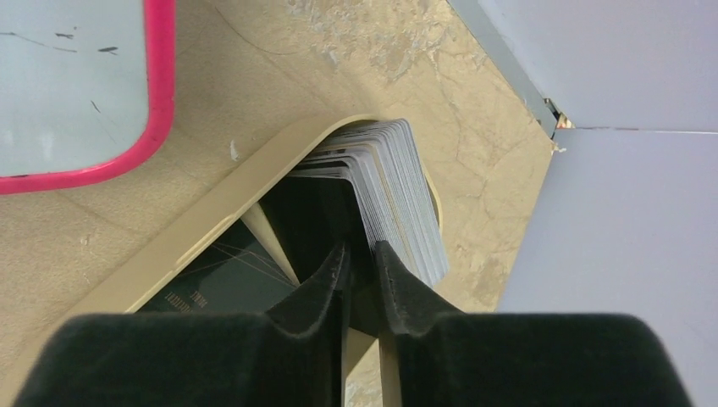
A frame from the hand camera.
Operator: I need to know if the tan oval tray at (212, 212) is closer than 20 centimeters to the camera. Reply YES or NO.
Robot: YES.
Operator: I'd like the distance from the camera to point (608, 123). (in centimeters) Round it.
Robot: Relative to the camera, point (608, 123) sits at a depth of 37 centimeters.
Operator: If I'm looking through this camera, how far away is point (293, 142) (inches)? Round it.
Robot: The z-distance from the camera to point (293, 142) is 6 inches.
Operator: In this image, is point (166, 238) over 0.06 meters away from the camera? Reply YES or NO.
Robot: YES.
